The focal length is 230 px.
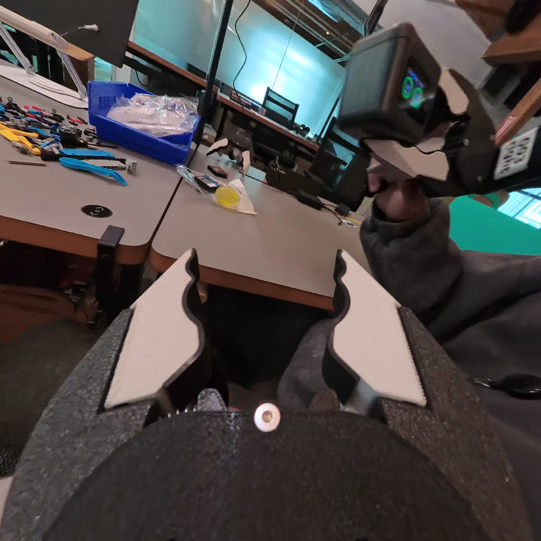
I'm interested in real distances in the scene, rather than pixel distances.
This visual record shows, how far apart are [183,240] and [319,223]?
1.709ft

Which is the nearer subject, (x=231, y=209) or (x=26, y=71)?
(x=231, y=209)

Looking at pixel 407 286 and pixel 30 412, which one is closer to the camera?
pixel 407 286

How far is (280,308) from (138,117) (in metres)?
0.584

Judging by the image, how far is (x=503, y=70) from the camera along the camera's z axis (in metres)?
3.734

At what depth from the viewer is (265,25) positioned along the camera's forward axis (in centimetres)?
315.3

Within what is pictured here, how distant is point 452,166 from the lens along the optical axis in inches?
8.88

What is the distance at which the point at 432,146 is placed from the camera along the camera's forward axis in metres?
0.242

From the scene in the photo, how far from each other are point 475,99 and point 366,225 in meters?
0.162

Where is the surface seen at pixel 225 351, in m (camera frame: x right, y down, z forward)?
(-0.082, 0.149, 0.415)

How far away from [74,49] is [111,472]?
2.834ft

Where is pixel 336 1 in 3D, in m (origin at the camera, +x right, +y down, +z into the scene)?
(0.885, -3.612, 3.052)

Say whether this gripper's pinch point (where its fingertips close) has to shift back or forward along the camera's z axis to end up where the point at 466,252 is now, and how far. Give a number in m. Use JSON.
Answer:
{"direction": "forward", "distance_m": 0.207}

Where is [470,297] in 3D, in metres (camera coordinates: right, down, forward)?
(0.278, 0.038, 0.315)

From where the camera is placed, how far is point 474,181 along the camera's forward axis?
0.769ft

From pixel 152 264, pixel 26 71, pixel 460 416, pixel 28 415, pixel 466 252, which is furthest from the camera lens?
pixel 26 71

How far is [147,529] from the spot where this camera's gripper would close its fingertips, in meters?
0.130

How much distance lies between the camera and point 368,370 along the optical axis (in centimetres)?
6.6

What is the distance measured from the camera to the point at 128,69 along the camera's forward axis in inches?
119.62

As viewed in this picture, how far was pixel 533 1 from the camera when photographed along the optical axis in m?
2.908

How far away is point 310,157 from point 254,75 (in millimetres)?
2450

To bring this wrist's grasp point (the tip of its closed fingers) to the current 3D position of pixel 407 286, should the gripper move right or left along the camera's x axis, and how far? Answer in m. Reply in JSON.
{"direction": "right", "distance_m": 0.203}

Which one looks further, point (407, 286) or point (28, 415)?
point (28, 415)

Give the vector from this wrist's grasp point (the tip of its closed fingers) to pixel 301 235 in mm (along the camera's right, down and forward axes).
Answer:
(81, -79, 445)

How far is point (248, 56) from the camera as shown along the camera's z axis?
3.292 m

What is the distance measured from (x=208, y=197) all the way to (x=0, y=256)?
653mm

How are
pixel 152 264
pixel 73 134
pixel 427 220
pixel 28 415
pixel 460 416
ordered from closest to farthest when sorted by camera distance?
pixel 460 416, pixel 427 220, pixel 152 264, pixel 73 134, pixel 28 415
